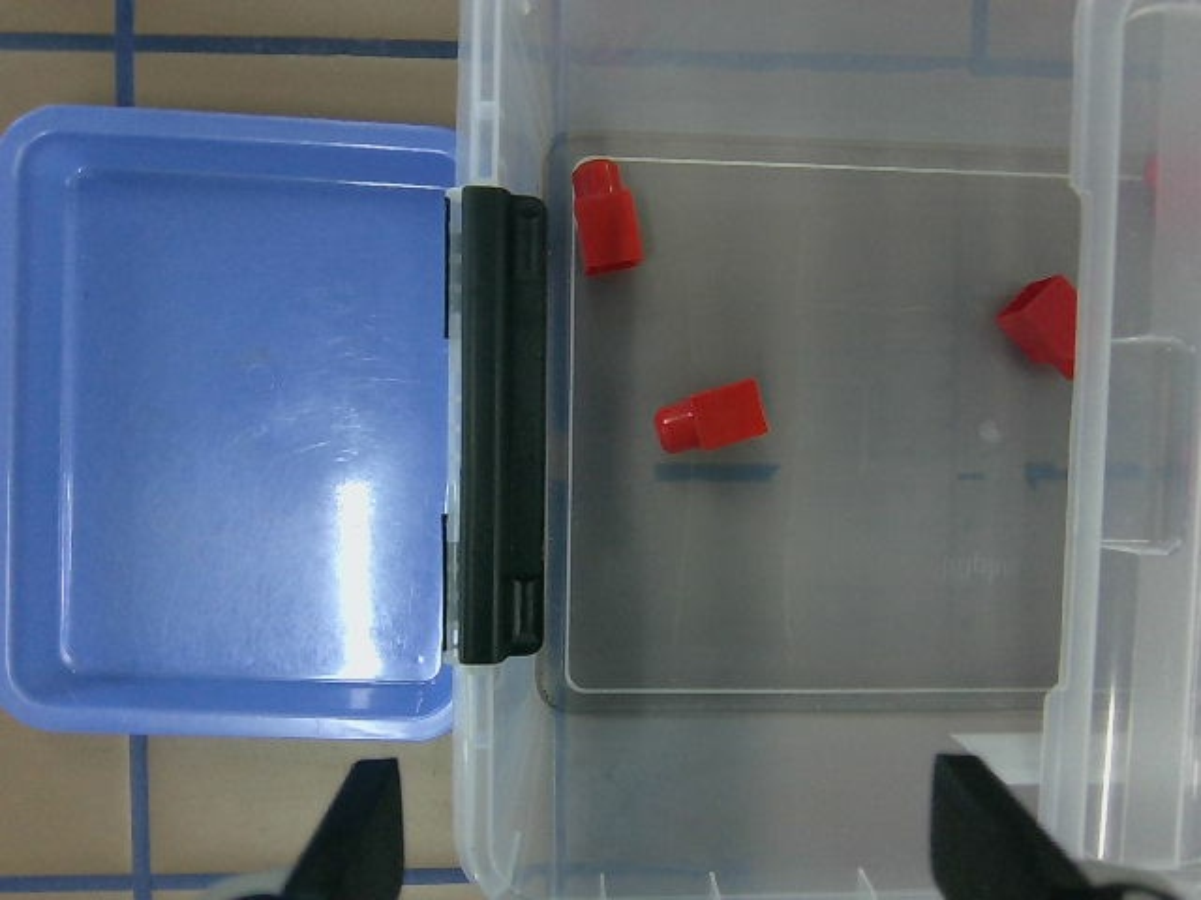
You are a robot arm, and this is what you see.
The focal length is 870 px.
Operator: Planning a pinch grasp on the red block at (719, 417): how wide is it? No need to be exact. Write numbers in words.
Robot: three centimetres
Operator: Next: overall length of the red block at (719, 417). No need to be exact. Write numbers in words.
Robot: six centimetres
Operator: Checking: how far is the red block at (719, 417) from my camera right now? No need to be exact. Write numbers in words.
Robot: forty-six centimetres
